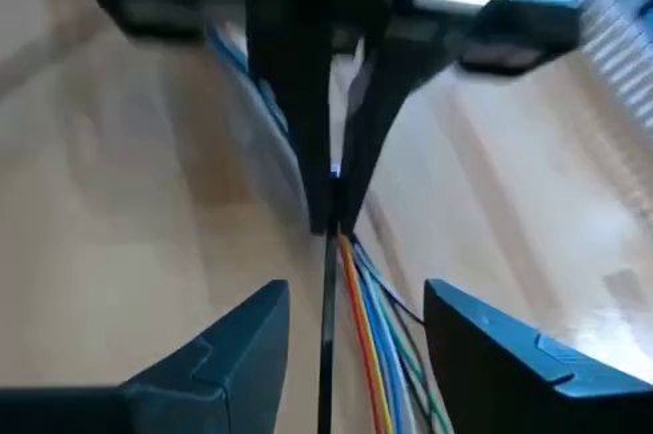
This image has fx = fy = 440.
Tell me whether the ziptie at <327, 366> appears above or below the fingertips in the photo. below
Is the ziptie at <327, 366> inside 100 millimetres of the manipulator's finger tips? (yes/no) yes
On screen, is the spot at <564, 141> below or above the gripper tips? above
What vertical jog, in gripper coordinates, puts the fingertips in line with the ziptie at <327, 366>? down 60 millimetres
